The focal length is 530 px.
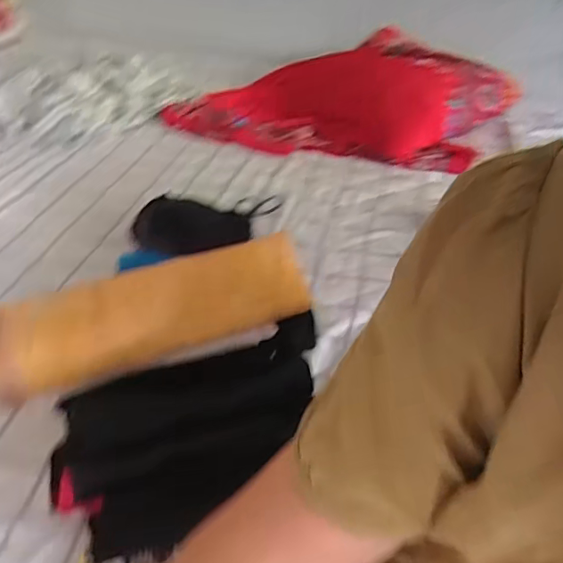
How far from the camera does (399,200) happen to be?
98.2 centimetres

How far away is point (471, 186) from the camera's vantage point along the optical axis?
21.7 centimetres

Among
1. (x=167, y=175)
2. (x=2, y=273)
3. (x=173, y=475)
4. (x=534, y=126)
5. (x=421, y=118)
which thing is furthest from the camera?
(x=534, y=126)

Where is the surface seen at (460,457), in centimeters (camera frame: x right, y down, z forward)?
(7.0, 6.9, 20.8)

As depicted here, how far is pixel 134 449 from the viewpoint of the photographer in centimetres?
45.3

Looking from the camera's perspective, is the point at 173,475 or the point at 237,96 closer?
the point at 173,475

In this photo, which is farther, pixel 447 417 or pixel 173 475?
pixel 173 475

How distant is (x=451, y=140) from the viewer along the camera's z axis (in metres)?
1.13

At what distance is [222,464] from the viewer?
461 mm

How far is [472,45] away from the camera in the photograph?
111.6 centimetres

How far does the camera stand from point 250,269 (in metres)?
0.52

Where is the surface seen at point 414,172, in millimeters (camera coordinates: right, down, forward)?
(267, -219, 1060)

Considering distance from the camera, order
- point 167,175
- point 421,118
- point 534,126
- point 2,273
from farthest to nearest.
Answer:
point 534,126 → point 421,118 → point 167,175 → point 2,273

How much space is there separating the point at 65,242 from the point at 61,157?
0.31 meters

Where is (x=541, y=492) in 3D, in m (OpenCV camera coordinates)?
(0.088, 0.071, 0.178)

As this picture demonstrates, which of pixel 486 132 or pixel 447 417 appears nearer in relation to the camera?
pixel 447 417

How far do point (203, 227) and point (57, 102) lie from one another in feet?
1.61

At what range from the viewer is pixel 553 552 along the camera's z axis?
0.19 metres

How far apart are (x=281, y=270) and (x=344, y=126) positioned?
72.5cm

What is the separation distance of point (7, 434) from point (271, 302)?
1.031ft

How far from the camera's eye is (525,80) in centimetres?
120.9

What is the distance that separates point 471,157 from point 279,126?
41.3 cm

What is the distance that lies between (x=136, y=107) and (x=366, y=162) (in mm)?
519
